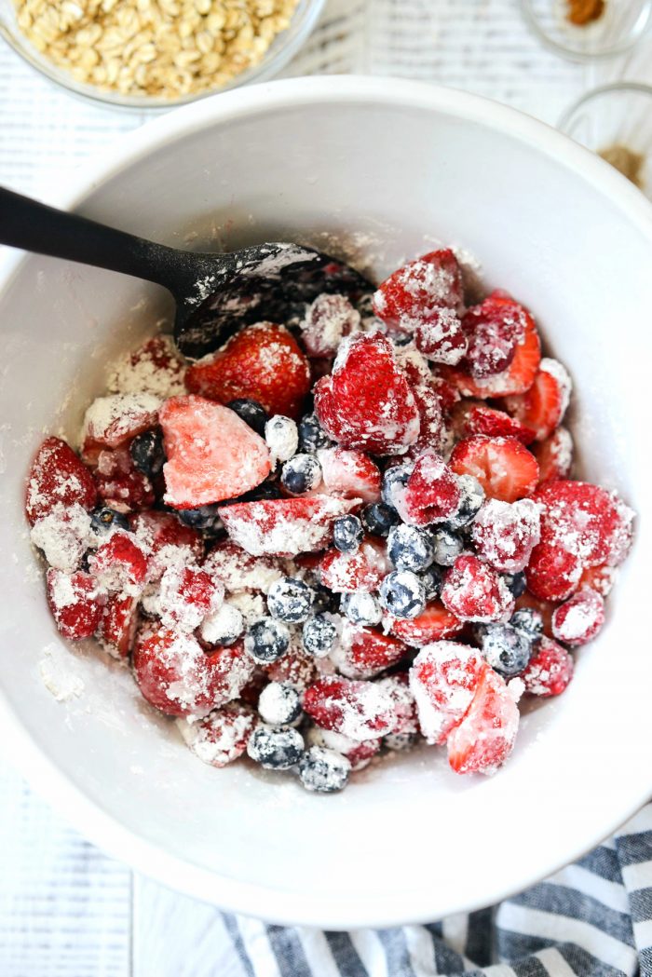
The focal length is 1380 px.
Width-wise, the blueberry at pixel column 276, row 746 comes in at 0.016 meters.
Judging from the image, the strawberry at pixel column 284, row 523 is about 0.039 meters long.
